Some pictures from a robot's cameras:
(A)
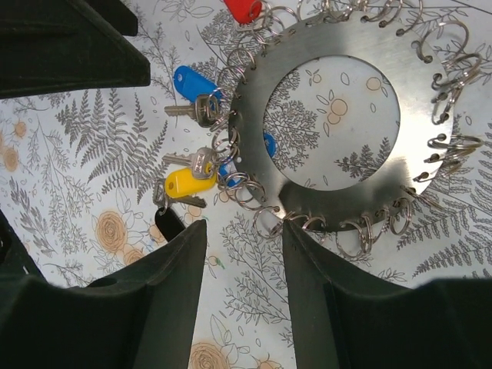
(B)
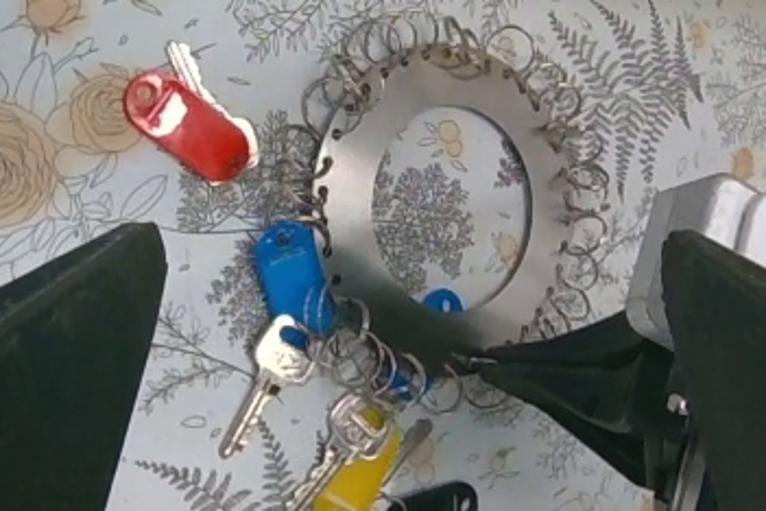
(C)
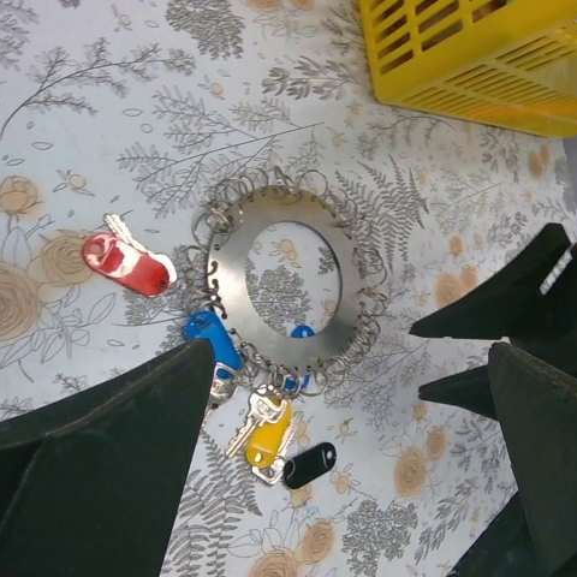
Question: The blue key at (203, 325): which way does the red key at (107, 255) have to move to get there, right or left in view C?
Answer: right

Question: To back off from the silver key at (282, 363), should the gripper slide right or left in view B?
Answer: right

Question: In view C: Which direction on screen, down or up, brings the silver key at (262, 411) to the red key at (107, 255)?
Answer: up

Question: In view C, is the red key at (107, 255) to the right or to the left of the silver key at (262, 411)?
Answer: left

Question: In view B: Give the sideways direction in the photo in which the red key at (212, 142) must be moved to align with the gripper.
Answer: right

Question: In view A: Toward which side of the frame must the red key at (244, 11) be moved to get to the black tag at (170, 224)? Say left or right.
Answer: left

